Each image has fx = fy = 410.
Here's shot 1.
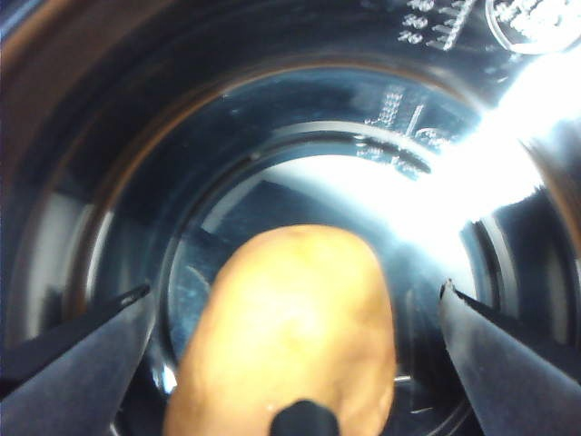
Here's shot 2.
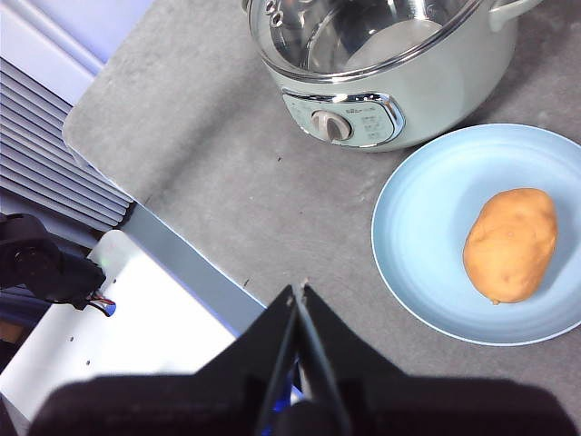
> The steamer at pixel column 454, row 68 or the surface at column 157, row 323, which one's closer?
the steamer at pixel column 454, row 68
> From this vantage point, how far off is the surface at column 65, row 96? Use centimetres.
about 136.5 cm
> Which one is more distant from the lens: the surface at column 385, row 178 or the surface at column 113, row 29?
the surface at column 113, row 29
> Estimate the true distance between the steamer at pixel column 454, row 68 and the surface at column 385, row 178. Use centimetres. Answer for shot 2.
about 13.3 cm
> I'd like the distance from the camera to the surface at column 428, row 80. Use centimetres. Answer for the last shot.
about 33.9 cm
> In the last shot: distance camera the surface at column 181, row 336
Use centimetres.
about 47.2 cm
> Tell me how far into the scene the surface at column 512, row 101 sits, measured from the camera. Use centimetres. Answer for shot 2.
about 41.1 cm
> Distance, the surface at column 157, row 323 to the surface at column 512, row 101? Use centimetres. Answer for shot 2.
about 46.0 cm
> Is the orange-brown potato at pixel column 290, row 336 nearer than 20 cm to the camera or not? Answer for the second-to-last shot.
yes
